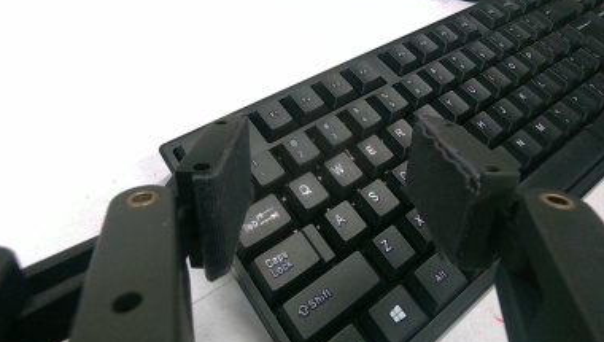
Operator: Looking at this photo, what's the depth of the surface at (124, 199)?
(A) 165 mm (B) 77 mm
Robot: (B) 77 mm
Operator: Let me know the depth of the surface at (147, 59).
(A) 71 mm (B) 200 mm (C) 336 mm (D) 119 mm
Robot: (B) 200 mm
Operator: Tell me the distance from the camera to the surface at (472, 274).
(A) 37 mm (B) 88 mm (C) 136 mm (D) 57 mm
Robot: (C) 136 mm
